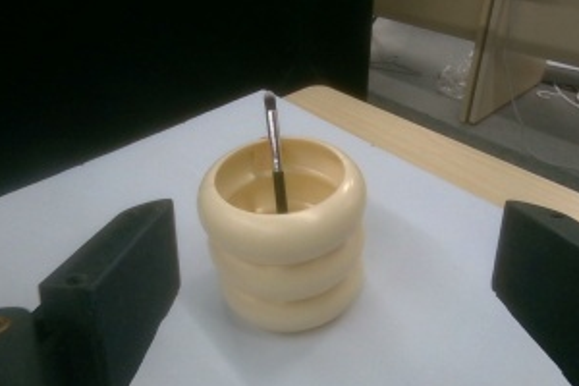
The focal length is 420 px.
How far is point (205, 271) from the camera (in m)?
0.323
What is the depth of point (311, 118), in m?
0.506
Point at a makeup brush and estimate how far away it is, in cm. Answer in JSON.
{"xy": [280, 203], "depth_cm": 25.5}
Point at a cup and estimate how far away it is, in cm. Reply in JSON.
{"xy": [286, 255], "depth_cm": 22.5}
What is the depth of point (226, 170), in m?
0.266
